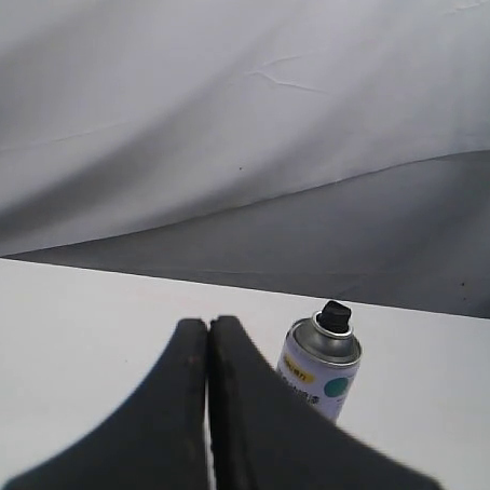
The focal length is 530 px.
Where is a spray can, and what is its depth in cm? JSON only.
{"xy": [321, 351], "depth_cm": 40.1}
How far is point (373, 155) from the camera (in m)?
0.92
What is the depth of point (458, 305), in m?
1.11
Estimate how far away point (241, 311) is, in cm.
65.7
